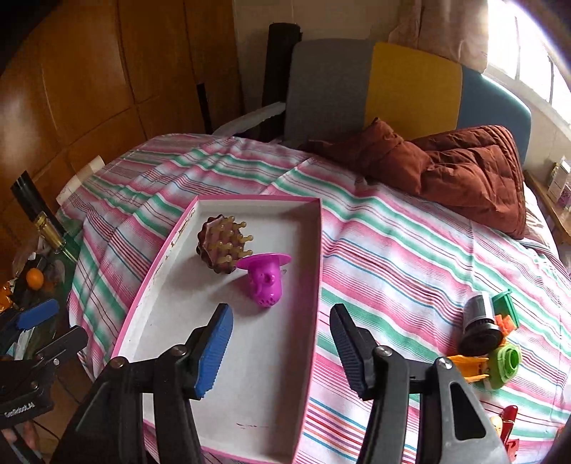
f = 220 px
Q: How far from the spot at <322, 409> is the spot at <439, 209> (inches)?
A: 14.1
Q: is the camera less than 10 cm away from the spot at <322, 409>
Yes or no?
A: no
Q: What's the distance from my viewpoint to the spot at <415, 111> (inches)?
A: 23.2
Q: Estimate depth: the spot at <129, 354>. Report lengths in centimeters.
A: 17.3
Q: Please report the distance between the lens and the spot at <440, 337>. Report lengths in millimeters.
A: 178
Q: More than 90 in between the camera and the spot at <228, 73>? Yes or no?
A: no
